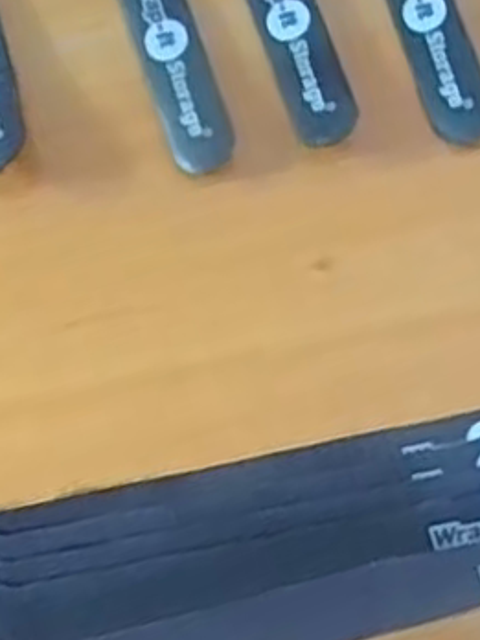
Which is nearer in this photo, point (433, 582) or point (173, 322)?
point (433, 582)

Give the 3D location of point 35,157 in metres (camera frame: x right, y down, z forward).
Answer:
(-0.061, -0.049, 0.325)

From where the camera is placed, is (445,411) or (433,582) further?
(445,411)

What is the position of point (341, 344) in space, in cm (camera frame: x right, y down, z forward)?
(2.9, 0.7, 30.9)

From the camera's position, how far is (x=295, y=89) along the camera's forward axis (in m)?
0.32

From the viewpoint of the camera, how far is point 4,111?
0.32m

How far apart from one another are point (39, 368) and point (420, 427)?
108mm

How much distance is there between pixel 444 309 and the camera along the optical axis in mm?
313

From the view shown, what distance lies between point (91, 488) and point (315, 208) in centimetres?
10.3

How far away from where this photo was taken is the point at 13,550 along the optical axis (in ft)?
0.96

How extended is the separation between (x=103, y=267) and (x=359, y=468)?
0.305ft

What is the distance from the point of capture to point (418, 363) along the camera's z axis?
308 mm

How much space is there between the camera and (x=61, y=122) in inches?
12.88

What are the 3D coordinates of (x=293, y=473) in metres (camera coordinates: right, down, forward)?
(0.015, 0.042, 0.299)

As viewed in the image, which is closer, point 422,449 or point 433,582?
point 433,582

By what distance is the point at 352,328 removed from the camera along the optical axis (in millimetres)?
310

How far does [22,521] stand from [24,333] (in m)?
0.05

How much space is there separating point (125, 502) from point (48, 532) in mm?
22

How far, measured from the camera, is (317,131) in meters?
0.32

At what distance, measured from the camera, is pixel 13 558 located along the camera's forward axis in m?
0.29

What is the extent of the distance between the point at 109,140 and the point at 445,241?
0.10 metres
